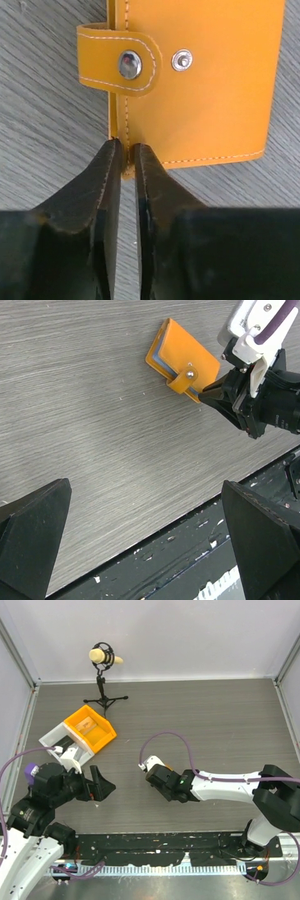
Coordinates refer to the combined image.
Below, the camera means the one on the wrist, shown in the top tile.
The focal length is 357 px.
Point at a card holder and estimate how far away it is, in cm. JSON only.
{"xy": [201, 35], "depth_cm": 13.2}
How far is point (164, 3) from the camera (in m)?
0.124
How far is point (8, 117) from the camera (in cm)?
15.2
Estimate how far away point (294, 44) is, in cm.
17.1
